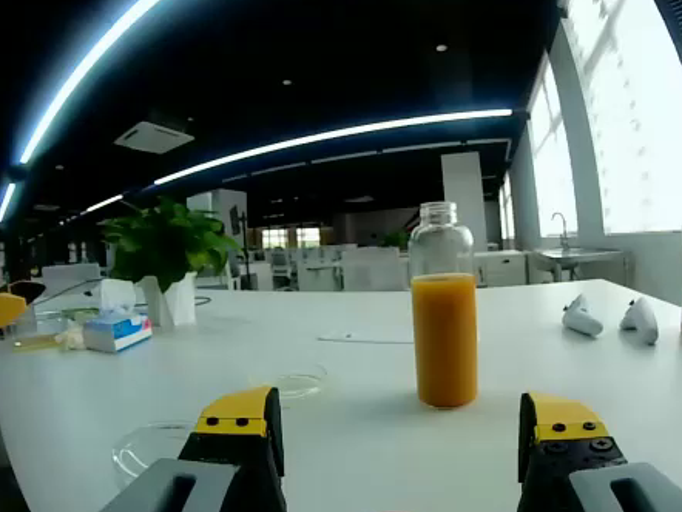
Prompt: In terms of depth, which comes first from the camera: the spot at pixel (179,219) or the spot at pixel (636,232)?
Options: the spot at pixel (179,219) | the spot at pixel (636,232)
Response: the spot at pixel (179,219)

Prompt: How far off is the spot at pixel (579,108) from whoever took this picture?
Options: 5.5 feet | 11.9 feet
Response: 5.5 feet

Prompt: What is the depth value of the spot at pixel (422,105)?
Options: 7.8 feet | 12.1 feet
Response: 12.1 feet

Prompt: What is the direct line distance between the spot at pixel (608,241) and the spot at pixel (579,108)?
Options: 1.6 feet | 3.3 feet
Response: 3.3 feet

